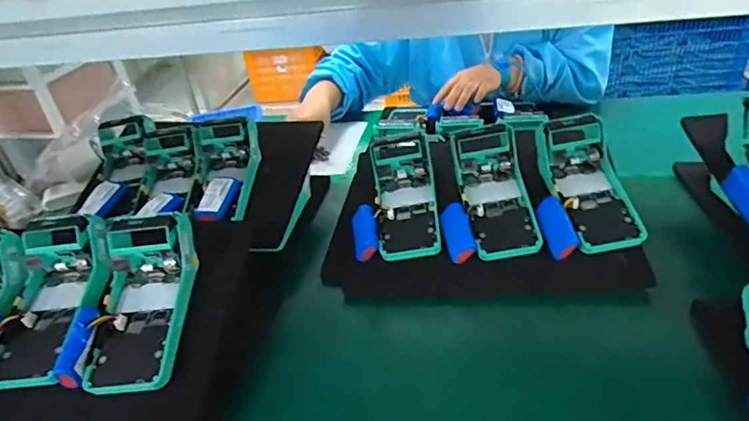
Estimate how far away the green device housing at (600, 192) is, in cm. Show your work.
Edge pixels: (558, 118), (614, 250)
Physical span ≈ 17.2 cm
Span in pixels = sqrt((614 - 558)^2 + (250 - 118)^2) = 143 px
Focal length ≈ 500 px
Depth = focal length * physical span / span in pixels = 500 * 17.2 / 143 = 60.1 cm
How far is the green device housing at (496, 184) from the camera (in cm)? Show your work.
Edge pixels: (476, 128), (512, 258)
Physical span ≈ 16.5 cm
Span in pixels = sqrt((512 - 476)^2 + (258 - 128)^2) = 135 px
Depth = focal length * physical span / span in pixels = 500 * 16.5 / 135 = 61.1 cm
